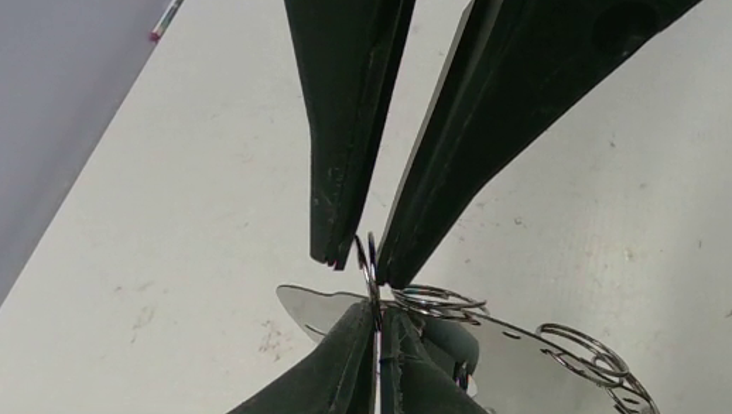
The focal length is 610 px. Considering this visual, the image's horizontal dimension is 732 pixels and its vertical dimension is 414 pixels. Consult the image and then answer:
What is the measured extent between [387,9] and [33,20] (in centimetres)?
76.2

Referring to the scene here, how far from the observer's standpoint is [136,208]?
2.095 feet

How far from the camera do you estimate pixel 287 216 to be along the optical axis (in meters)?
0.538

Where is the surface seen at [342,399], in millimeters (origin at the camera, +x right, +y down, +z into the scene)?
(-3, 28, 88)

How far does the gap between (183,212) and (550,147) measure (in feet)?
1.151

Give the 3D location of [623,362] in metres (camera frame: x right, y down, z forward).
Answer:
(0.150, 0.090, 0.342)

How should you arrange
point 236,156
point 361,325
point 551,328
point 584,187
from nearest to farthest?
point 361,325 → point 551,328 → point 584,187 → point 236,156

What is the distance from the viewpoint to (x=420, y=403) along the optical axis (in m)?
0.084

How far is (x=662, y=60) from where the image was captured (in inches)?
18.31

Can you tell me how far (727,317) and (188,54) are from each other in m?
0.657

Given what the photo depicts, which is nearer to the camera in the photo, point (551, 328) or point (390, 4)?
point (390, 4)

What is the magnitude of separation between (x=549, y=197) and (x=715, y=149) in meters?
0.115

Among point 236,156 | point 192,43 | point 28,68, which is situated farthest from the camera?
point 192,43

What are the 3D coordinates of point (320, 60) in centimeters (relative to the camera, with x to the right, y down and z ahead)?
(-0.7, -2.2, 9.4)

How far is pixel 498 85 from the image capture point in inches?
3.51

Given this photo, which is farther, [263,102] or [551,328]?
[263,102]

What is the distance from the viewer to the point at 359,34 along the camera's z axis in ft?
0.294

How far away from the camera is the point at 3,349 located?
0.602 meters

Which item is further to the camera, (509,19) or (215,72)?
(215,72)

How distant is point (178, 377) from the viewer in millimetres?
487

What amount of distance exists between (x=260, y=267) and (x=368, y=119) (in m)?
0.429

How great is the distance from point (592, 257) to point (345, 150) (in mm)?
328

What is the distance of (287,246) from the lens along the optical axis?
0.519m
